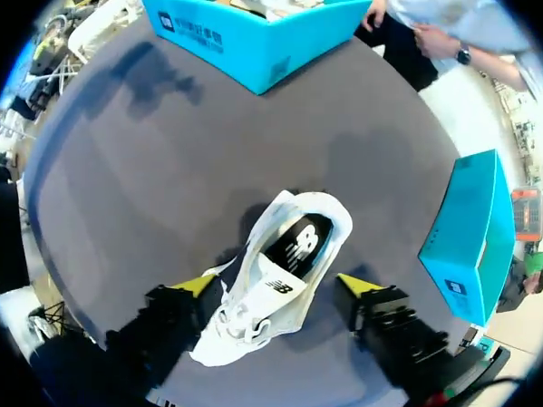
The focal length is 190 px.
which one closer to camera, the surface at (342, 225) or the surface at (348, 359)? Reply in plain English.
The surface at (342, 225) is closer.
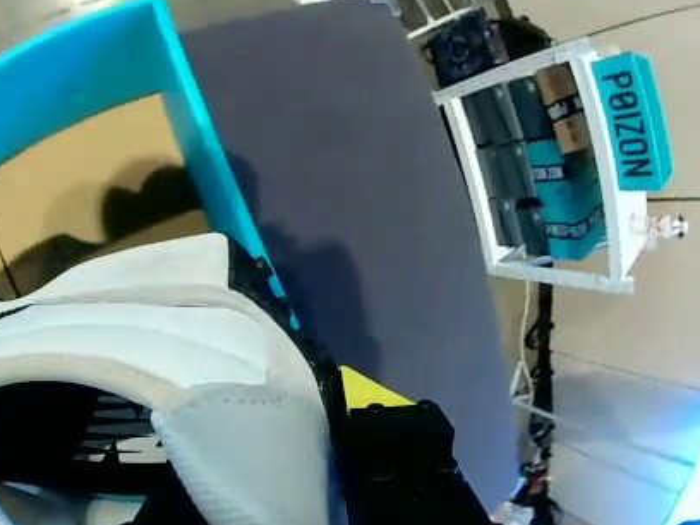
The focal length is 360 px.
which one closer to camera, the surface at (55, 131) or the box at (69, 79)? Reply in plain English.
The box at (69, 79) is closer.
